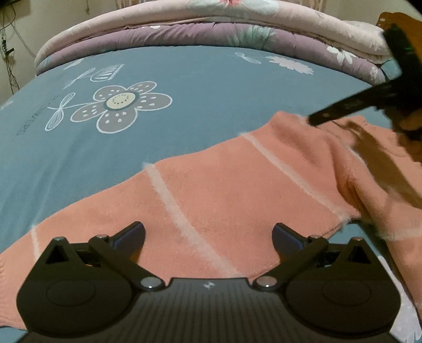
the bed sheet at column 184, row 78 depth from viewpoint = 34.3 centimeters
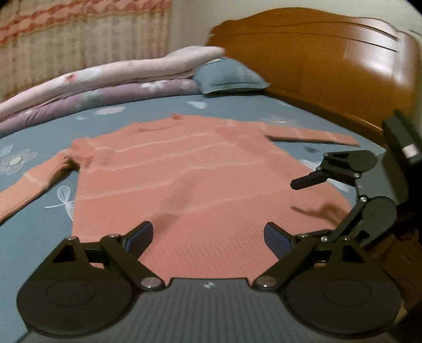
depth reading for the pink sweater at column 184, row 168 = 37.1 centimeters
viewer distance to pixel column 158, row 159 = 40.1 centimeters
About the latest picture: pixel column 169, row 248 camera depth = 22.1 centimeters
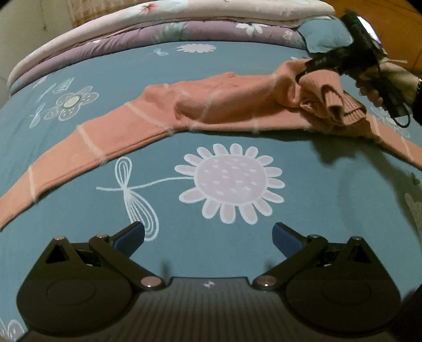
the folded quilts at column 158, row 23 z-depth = 64.1 centimeters
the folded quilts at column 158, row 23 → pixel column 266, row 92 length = 70.7 centimeters
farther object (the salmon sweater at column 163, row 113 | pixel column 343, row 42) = pixel column 343, row 42
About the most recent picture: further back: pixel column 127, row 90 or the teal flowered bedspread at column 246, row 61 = the teal flowered bedspread at column 246, row 61
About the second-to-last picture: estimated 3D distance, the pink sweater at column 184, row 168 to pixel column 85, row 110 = 79.3 centimeters
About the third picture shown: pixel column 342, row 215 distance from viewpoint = 22.4 centimeters
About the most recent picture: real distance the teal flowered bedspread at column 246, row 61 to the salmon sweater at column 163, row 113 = 37.4 centimeters
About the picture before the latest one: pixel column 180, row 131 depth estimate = 53.4 centimeters
